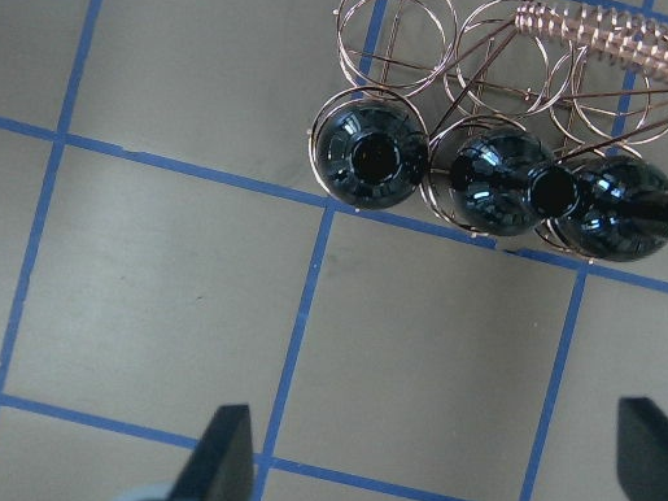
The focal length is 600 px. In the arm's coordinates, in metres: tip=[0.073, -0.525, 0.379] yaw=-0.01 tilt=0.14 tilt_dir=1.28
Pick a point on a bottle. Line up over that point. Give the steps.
Bottle: pixel (632, 212)
Where the gripper would land: (384, 276)
Offset right in the image ~ 0.135 m
Offset up in the image ~ 0.054 m
Image right, in the arm's axes = (cos(yaw), sin(yaw)) = (cos(-0.01), sin(-0.01)) = (1.000, -0.010)
Image up, in the arm's axes = (-sin(yaw), cos(yaw)) = (0.010, 1.000)
Move = offset right * image right + offset up * image up = 0.135 * (1.000, -0.010) + 0.054 * (0.010, 1.000) = (0.136, 0.053) m
New position = tip + move = (0.073, -0.525) + (0.136, 0.053) = (0.209, -0.472) m
Length of the move = sqrt(0.136**2 + 0.053**2) = 0.146 m
Lined up before the move (within 0.02 m)? 0.146 >= 0.02, so no
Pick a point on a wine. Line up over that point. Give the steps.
Wine: pixel (372, 147)
Where the gripper would land: (384, 276)
Offset right in the image ~ -0.014 m
Offset up in the image ~ 0.086 m
Image right, in the arm's axes = (cos(yaw), sin(yaw)) = (cos(-0.01), sin(-0.01)) = (1.000, -0.010)
Image up, in the arm's axes = (-sin(yaw), cos(yaw)) = (0.010, 1.000)
Move = offset right * image right + offset up * image up = -0.014 * (1.000, -0.010) + 0.086 * (0.010, 1.000) = (-0.013, 0.086) m
New position = tip + move = (0.073, -0.525) + (-0.013, 0.086) = (0.060, -0.439) m
Length of the move = sqrt((-0.013)**2 + 0.086**2) = 0.087 m
Lined up before the move (within 0.02 m)? 0.087 >= 0.02, so no
